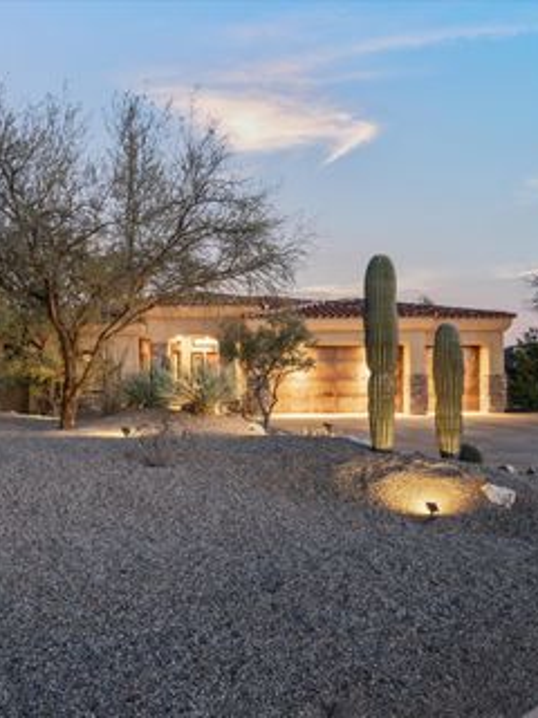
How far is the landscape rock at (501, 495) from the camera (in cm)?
809.4
